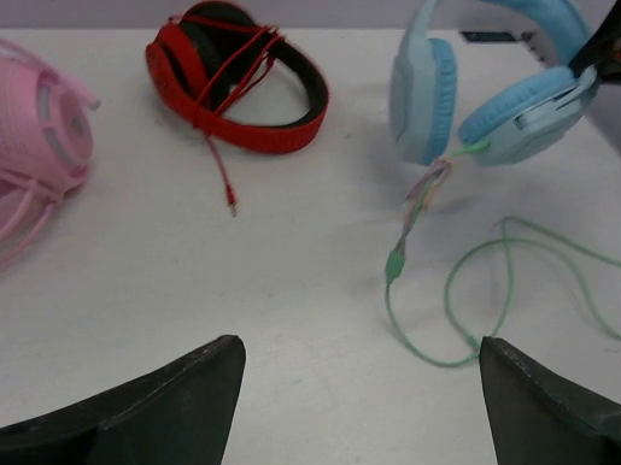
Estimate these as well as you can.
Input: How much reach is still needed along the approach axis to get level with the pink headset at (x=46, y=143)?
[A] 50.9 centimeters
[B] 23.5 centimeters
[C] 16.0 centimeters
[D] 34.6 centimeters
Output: [B] 23.5 centimeters
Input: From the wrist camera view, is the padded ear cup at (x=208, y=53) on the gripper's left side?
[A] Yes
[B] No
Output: [A] Yes
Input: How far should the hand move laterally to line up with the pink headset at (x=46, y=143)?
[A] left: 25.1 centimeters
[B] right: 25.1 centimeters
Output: [A] left: 25.1 centimeters
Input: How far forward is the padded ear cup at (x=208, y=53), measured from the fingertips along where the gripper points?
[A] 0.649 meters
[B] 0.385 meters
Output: [B] 0.385 meters
